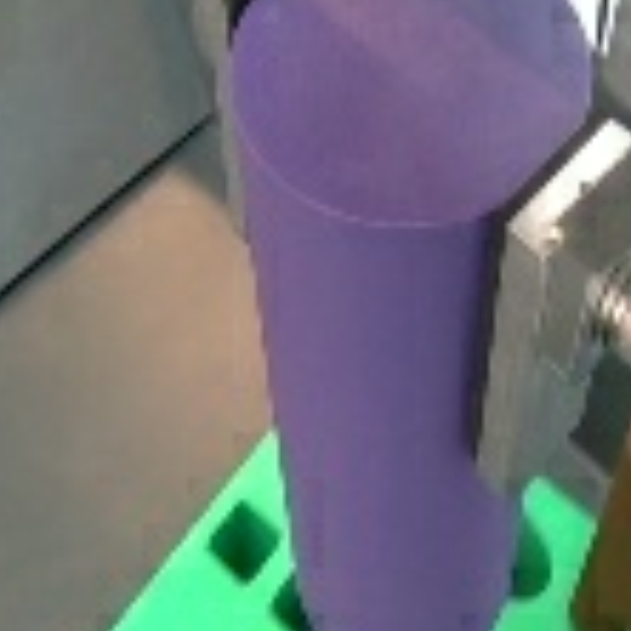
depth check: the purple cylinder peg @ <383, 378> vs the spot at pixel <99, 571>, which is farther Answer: the spot at pixel <99, 571>
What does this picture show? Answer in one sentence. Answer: A close-up of a purple cylinder beside a metal gripper jaw, with a green board with holes below it.
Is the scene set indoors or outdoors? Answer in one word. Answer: Indoors
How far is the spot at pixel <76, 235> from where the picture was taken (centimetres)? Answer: about 57.6 centimeters
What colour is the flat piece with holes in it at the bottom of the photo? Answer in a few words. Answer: Bright green
